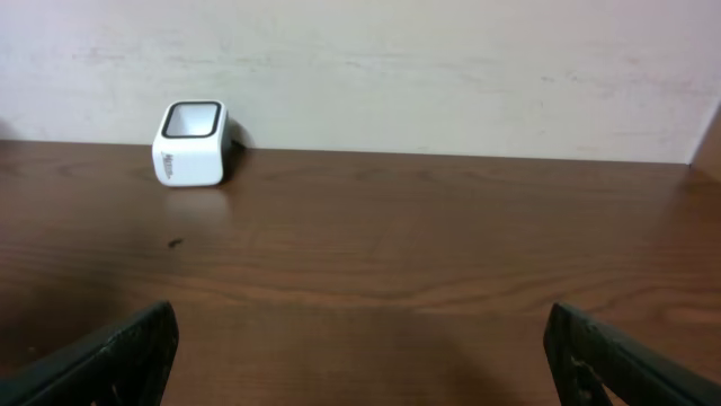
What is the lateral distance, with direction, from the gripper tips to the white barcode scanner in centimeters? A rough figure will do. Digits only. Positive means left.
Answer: +21
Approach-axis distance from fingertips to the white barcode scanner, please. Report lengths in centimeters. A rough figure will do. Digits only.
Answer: 39
